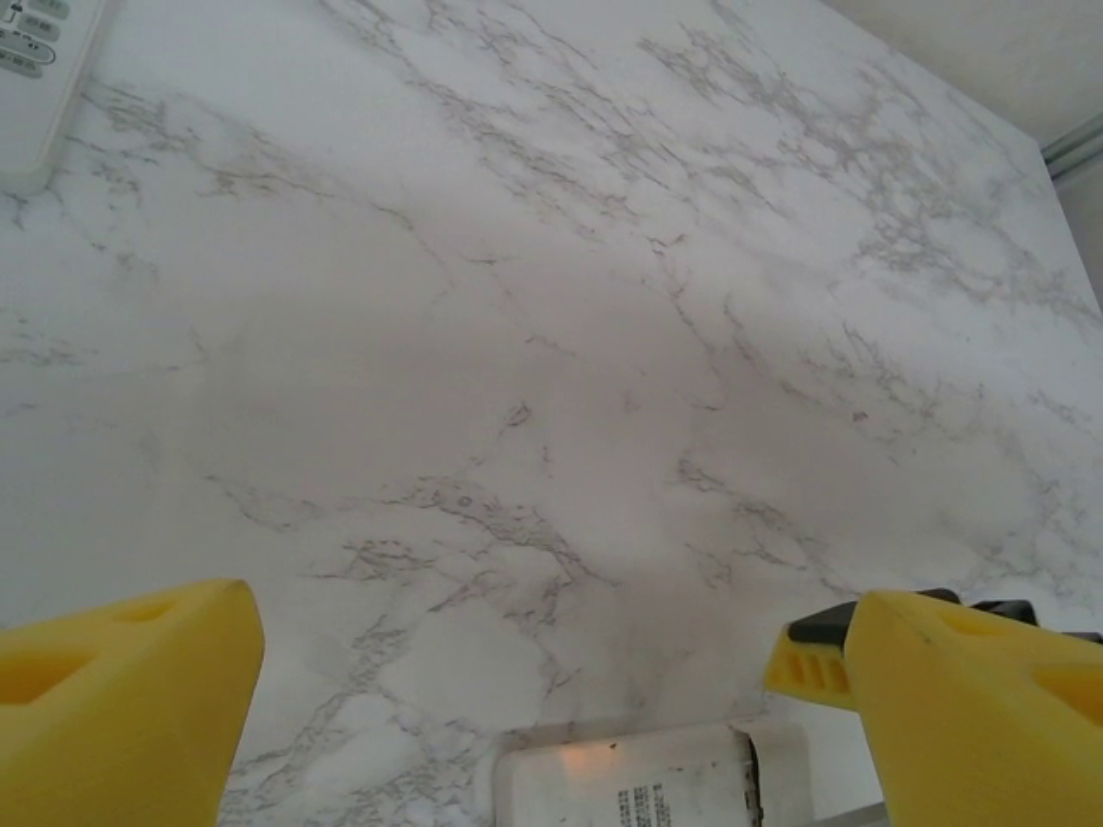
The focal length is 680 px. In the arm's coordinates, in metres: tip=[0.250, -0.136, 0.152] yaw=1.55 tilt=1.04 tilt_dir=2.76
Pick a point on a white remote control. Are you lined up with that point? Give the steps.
White remote control: pixel (47, 35)
Going straight down, the gripper lands at: (321, 667)
Offset right in the image ≈ -0.120 m
Offset up in the image ≈ 0.192 m
Image right, in the arm's axes = (cos(yaw), sin(yaw)) = (cos(1.55), sin(1.55)) = (0.021, 1.000)
Image up, in the arm's axes = (-sin(yaw), cos(yaw)) = (-1.000, 0.021)
Move = offset right × image right + offset up × image up = -0.120 × (0.021, 1.000) + 0.192 × (-1.000, 0.021) = (-0.195, -0.116) m
Target = tip + move = (0.250, -0.136) + (-0.195, -0.116) = (0.055, -0.252) m
Length of the move = √((-0.195)² + (-0.116)²) = 0.227 m
Lined up (within 0.02 m)? 0.227 ≥ 0.02, so no
